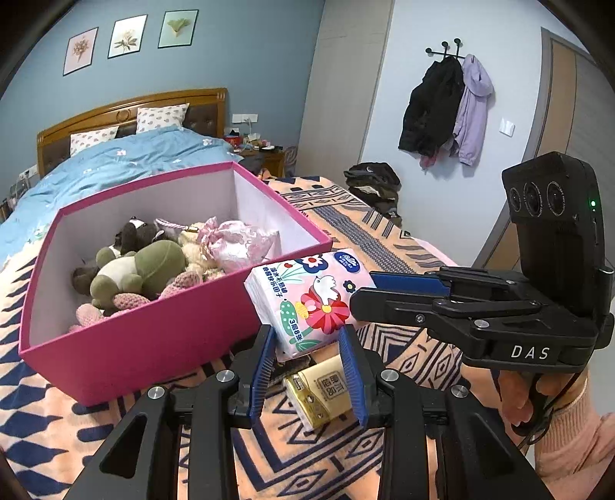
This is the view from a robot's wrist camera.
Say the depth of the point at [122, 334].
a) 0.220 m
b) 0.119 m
b)
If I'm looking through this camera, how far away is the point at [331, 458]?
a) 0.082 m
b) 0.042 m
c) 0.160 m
c)
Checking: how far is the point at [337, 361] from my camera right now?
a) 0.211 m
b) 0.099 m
a)
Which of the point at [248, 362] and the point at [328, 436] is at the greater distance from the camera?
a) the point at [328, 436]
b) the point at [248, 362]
a)
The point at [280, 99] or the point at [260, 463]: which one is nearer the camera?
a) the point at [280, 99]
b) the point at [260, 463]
b)
